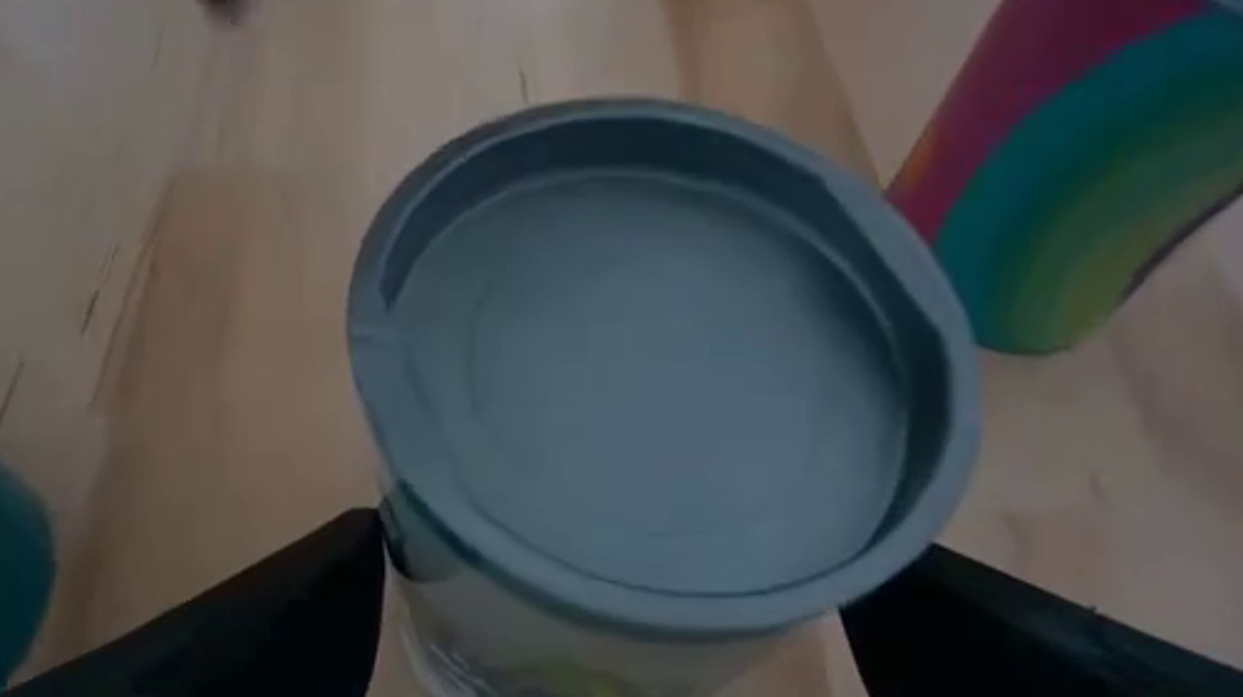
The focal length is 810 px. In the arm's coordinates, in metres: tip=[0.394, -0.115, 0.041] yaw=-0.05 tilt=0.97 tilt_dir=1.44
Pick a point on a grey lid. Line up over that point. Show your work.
Grey lid: at (663, 388)
Where the gripper would land: (627, 559)
Gap right in the picture ≈ -0.002 m
Gap up in the picture ≈ 0.004 m
Picture right, in the arm's axes = (cos(yaw), sin(yaw)) = (cos(-0.05), sin(-0.05)) = (0.999, -0.050)
Picture up, in the arm's axes = (-sin(yaw), cos(yaw)) = (0.050, 0.999)
Move = gap right · picture right + gap up · picture up = -0.002 · (0.999, -0.050) + 0.004 · (0.050, 0.999) = (-0.002, 0.004) m
Target = tip + move = (0.394, -0.115) + (-0.002, 0.004) = (0.392, -0.111) m
Distance to move = √((-0.002)² + 0.004²) = 0.004 m
Already lined up (within 0.02 m)? 0.004 < 0.02, so yes
